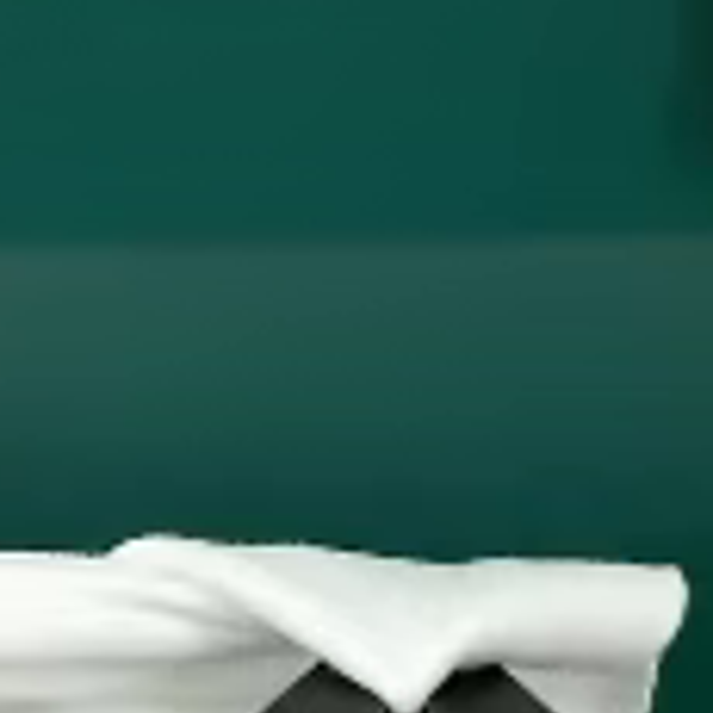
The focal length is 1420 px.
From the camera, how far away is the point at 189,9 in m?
0.876

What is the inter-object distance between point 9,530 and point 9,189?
8.76 inches

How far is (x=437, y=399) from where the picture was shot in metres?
0.701

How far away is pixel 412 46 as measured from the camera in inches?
33.05

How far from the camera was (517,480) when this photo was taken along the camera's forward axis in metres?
0.671

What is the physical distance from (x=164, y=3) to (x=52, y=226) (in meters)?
0.177

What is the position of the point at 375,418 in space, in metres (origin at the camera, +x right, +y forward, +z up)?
(0.009, 0.699, -0.031)

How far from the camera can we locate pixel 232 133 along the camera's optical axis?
81.9 centimetres

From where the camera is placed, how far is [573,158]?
0.779 meters

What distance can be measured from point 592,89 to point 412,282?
0.532 feet

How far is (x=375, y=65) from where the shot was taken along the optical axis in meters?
0.834

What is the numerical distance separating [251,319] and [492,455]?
151mm

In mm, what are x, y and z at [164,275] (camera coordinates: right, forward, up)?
(-103, 763, 43)

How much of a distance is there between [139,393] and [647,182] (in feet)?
0.952

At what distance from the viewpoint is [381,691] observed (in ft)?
0.464

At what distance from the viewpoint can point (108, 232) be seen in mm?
784

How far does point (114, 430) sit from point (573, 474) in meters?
0.229

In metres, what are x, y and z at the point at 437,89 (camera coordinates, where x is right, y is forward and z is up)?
(0.046, 0.819, 0.151)
